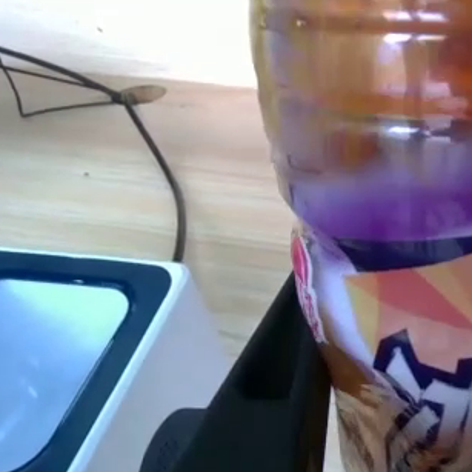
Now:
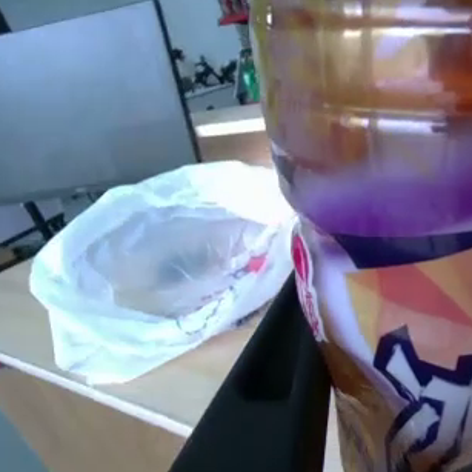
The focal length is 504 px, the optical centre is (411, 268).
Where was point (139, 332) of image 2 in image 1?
out of view
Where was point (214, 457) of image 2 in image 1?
on the gripper
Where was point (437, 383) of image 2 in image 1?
moved
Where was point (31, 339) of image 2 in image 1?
out of view
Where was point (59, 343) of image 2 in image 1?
out of view
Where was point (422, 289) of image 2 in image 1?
moved
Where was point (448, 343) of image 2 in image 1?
moved
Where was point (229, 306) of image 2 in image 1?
out of view
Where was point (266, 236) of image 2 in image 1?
out of view
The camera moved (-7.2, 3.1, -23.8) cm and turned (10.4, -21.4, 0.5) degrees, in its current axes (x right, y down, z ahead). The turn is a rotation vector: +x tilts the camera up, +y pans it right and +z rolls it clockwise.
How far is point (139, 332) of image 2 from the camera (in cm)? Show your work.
Same point in image 1: out of view, so can't triangulate
Depth by eye ≈ 57.7 cm
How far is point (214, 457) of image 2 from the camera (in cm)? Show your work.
Same point in image 1: it moves with the camera, so can't triangulate
Depth by eye ≈ 7.1 cm
